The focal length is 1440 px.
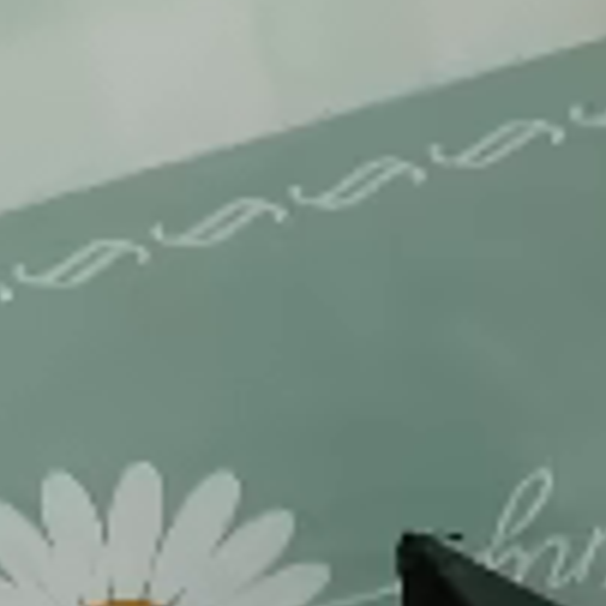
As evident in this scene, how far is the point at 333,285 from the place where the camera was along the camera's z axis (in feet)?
1.194

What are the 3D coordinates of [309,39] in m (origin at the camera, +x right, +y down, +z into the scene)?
(0.001, -0.062, 0.344)

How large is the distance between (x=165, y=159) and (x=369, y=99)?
0.051 m

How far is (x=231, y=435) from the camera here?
0.371 m

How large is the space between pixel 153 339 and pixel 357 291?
0.052 meters

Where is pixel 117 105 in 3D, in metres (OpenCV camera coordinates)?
(-0.044, -0.047, 0.341)

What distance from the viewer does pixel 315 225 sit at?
35.9 centimetres

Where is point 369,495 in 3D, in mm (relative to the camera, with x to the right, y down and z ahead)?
(17, 51, 383)

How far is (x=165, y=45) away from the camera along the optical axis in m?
0.338

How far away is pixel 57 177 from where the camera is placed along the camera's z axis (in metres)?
0.343

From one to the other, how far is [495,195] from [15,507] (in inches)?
5.70

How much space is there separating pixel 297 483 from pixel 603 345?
3.40 inches

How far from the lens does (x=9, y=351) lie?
13.93 inches

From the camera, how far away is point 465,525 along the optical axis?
0.391 m

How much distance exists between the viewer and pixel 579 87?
0.360 metres

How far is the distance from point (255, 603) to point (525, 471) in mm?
80

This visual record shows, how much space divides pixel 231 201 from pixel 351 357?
2.05 inches

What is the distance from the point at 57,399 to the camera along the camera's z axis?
36.0 centimetres
